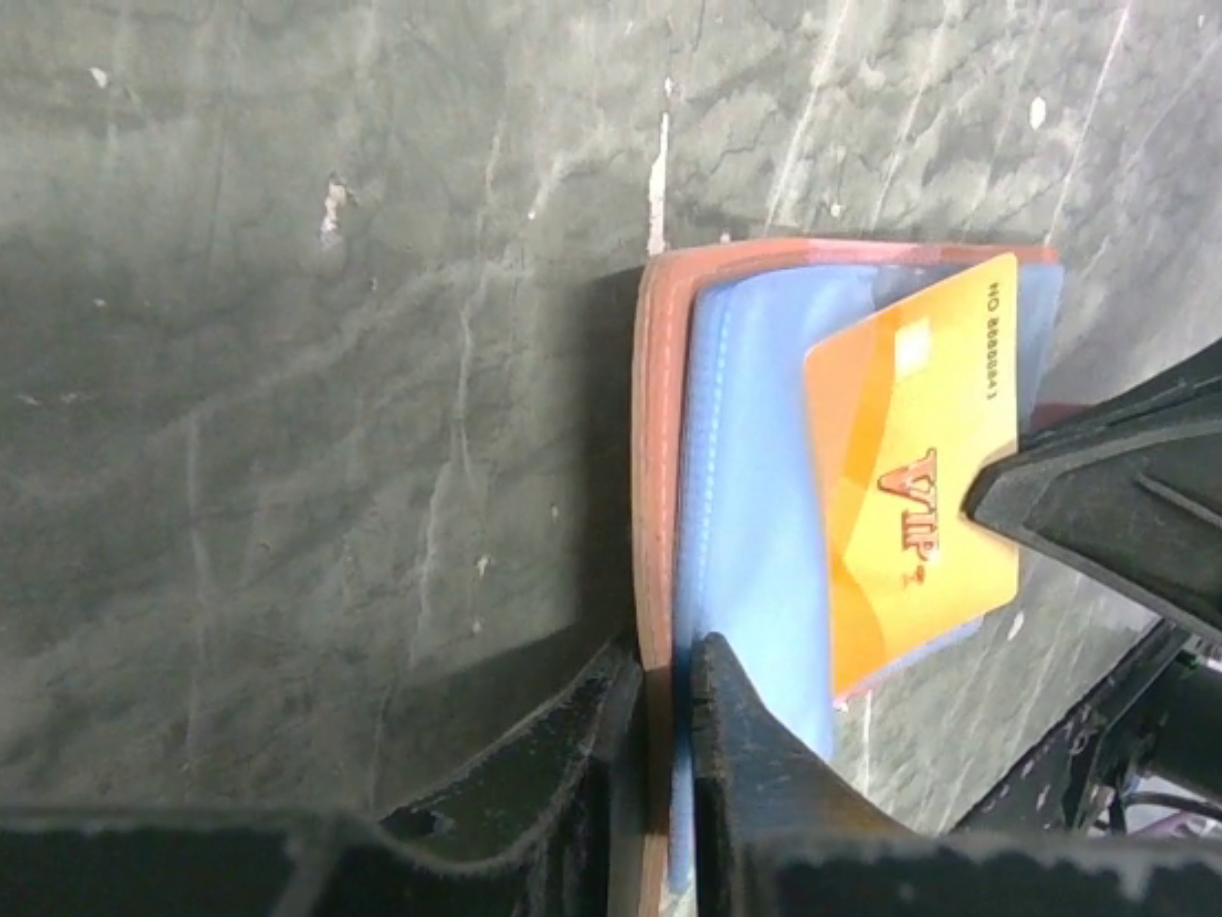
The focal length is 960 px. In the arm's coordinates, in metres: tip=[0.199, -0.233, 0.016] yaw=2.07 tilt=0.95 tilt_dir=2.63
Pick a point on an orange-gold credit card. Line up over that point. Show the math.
Orange-gold credit card: pixel (911, 387)
Where the gripper would land: (616, 621)
Offset right in the picture ≈ 0.065 m
Offset up in the picture ≈ 0.029 m
Picture right, in the arm's axes = (cos(yaw), sin(yaw)) = (cos(2.07), sin(2.07)) = (-0.479, 0.878)
Picture up, in the arm's axes = (-sin(yaw), cos(yaw)) = (-0.878, -0.479)
Move = offset right × picture right + offset up × picture up = 0.065 × (-0.479, 0.878) + 0.029 × (-0.878, -0.479) = (-0.057, 0.043) m
New position = tip + move = (0.199, -0.233) + (-0.057, 0.043) = (0.142, -0.190) m
Distance to move = √((-0.057)² + 0.043²) = 0.071 m
Lined up before moving (within 0.02 m)? 0.071 ≥ 0.02, so no
